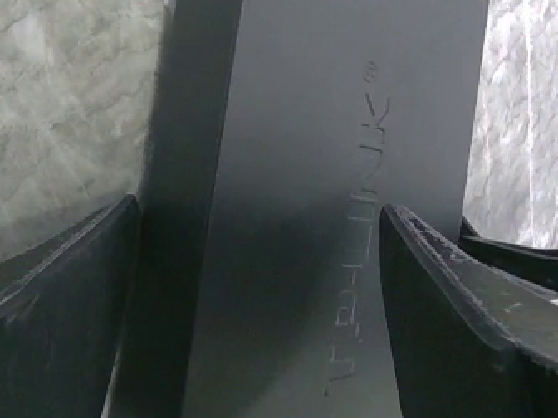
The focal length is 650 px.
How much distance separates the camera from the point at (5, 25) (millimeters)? 130mm
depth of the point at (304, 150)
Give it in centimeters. 15cm
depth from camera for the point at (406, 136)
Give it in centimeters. 18cm
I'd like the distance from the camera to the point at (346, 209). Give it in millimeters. 165mm
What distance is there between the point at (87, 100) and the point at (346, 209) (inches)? 3in
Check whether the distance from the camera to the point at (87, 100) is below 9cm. No
